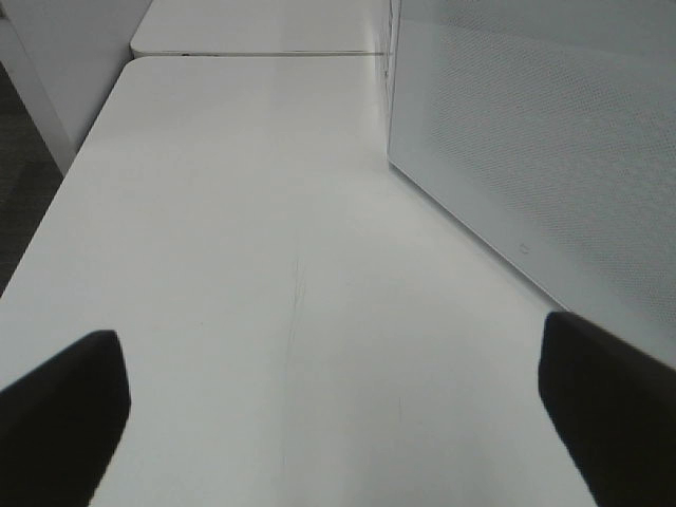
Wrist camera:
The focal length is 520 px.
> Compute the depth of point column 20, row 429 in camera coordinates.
3.3 in
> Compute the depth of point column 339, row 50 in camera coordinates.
28.5 in
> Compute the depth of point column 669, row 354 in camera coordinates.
14.0 in
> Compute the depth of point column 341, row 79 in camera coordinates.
26.6 in
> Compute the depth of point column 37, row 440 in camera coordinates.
3.4 in
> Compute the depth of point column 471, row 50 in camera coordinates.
15.2 in
